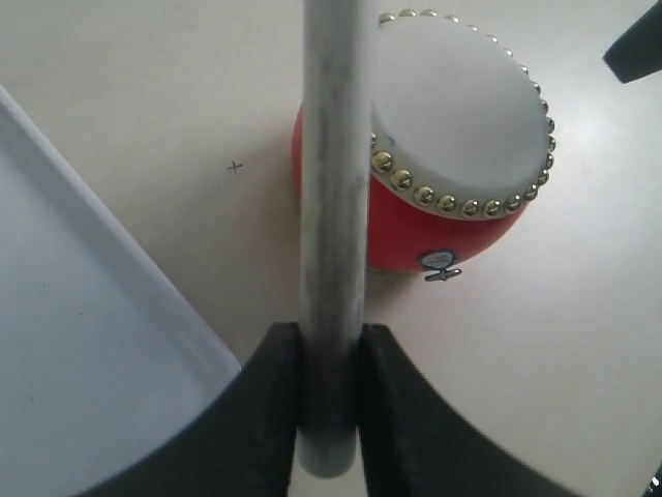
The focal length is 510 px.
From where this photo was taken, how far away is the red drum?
It's 243 millimeters away.
